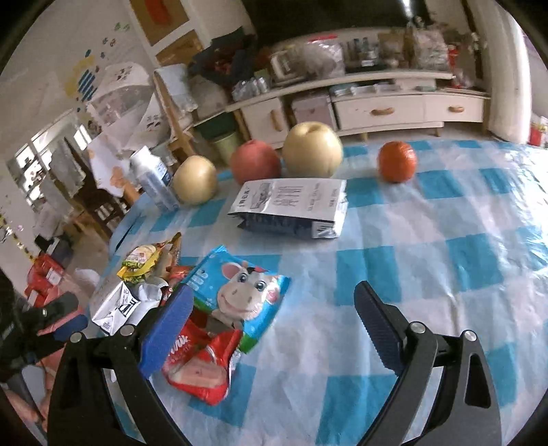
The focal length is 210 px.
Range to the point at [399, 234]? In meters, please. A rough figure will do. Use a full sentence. The point at [399, 234] sits 0.18 meters from the camera.
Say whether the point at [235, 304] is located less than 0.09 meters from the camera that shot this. no
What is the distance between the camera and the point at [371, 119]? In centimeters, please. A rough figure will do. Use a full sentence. The point at [371, 119] lies at roughly 102 centimeters from the camera.
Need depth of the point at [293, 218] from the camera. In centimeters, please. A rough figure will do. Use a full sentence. In this image, the depth of the point at [293, 218] is roughly 20 centimeters.
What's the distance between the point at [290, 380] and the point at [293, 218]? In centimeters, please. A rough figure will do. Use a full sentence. The point at [290, 380] and the point at [293, 218] sit about 14 centimeters from each other.
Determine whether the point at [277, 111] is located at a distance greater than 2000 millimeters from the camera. no
